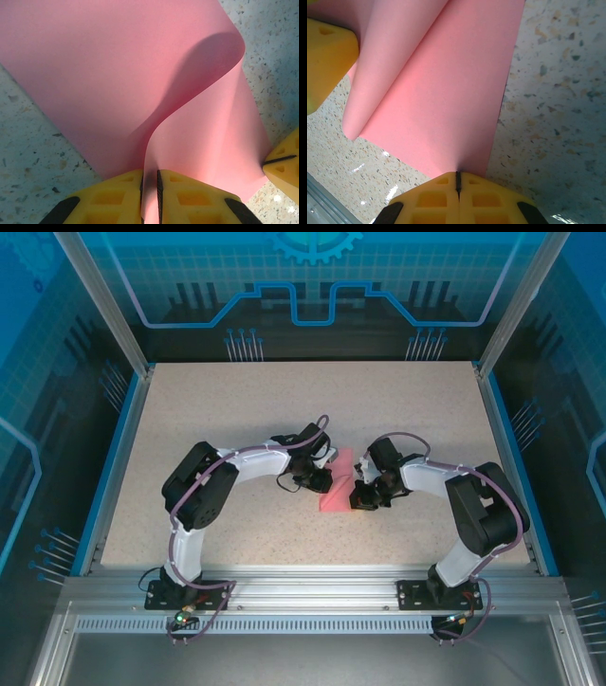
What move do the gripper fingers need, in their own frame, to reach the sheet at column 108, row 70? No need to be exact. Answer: 1 inch left, 2 inches up and 0 inches forward from the fingertips.
